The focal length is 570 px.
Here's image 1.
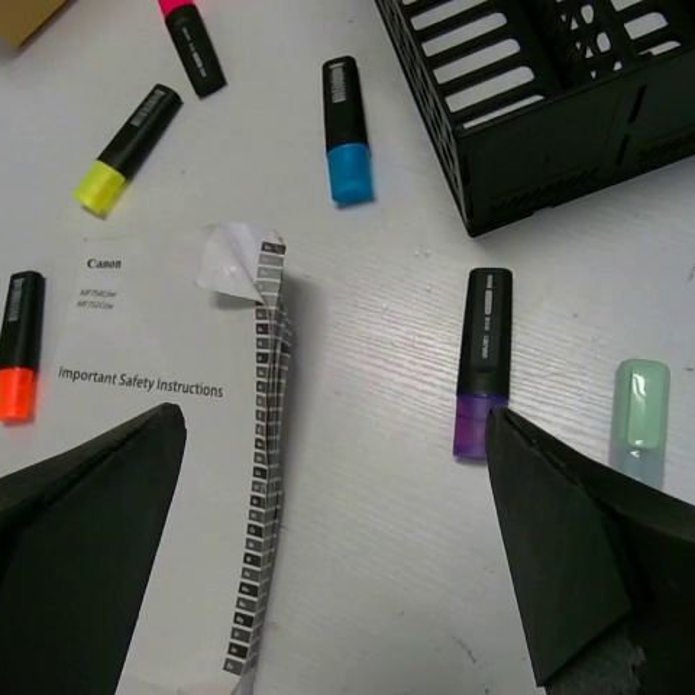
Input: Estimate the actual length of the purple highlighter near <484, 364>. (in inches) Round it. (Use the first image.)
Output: 4
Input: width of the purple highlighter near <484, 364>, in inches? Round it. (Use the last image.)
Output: 1
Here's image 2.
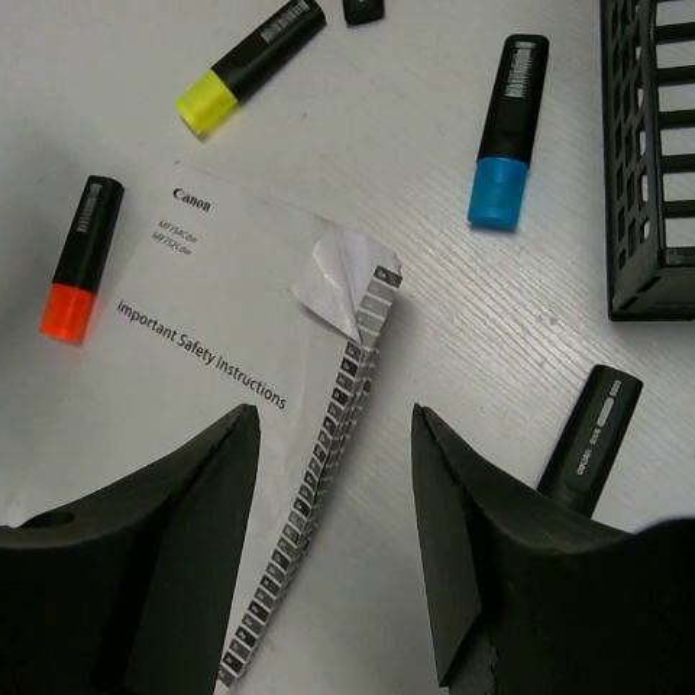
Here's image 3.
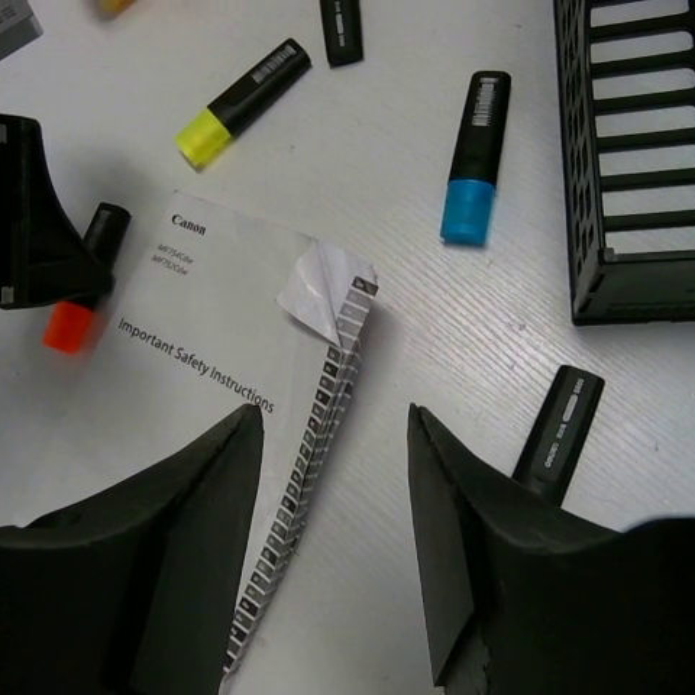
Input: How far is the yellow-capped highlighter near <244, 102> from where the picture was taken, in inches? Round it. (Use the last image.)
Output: 15
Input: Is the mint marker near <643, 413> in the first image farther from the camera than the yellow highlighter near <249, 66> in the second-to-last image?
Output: No.
